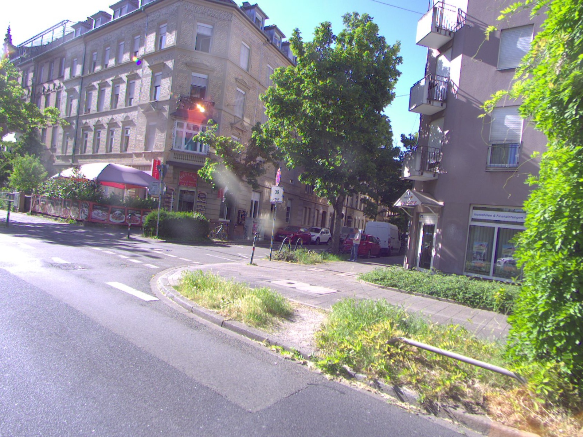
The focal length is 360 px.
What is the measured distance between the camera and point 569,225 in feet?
11.3

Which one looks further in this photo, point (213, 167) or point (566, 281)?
point (213, 167)

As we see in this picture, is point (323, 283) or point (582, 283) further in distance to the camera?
point (323, 283)

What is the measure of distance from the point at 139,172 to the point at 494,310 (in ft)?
73.9

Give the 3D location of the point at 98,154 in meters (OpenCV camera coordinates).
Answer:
(-16.42, -5.21, 31.85)

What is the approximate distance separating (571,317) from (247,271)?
8033mm

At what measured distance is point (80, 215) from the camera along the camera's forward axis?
1980 cm

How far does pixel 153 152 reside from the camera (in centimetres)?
2645

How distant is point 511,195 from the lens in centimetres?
1244

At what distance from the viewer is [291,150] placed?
14496mm

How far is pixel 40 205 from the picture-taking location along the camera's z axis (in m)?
24.0

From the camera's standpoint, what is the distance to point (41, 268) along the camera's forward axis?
7501mm

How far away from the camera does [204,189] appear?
2625 cm

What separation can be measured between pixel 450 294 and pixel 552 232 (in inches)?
186

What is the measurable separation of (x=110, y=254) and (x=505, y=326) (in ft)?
33.2

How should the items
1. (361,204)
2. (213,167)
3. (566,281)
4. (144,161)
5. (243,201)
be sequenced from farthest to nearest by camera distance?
(361,204), (243,201), (144,161), (213,167), (566,281)

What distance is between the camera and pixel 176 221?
697 inches

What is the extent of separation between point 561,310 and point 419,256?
1259cm

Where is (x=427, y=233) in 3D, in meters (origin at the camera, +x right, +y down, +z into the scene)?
(6.64, 0.71, 17.19)

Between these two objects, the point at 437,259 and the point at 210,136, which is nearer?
the point at 437,259

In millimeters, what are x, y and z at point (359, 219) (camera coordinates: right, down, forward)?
(11009, 100, 57340)

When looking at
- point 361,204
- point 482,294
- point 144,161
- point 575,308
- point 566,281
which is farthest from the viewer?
point 361,204

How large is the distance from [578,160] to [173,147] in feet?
80.3
